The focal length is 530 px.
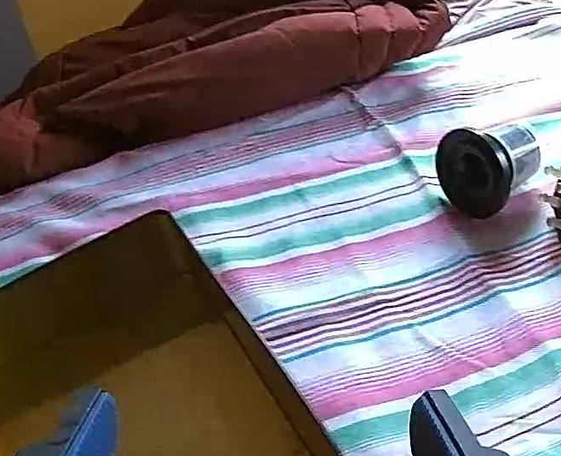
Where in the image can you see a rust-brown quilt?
(232, 33)

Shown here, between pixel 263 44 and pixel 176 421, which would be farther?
pixel 263 44

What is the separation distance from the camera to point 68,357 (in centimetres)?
28.5

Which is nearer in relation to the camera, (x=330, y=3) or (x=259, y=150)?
(x=259, y=150)

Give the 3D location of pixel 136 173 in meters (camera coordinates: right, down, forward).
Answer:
(-0.115, -0.044, 0.412)

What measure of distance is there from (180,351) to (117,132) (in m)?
0.237

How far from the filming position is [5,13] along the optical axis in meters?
0.776

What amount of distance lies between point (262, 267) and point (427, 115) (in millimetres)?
198

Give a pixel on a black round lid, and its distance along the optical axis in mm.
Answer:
(485,171), 301 mm

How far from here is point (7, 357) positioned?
11.08 inches

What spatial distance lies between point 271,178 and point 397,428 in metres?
0.209

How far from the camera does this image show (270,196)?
36.3 cm

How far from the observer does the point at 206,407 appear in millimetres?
249

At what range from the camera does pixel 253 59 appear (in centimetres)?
41.9

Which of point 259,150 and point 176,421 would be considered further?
point 259,150

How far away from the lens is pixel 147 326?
29.3 cm

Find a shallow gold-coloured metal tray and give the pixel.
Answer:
(266, 385)

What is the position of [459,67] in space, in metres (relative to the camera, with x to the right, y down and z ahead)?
(0.169, -0.152, 0.460)

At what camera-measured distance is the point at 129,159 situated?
431mm

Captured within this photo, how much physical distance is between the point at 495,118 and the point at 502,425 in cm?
26.1
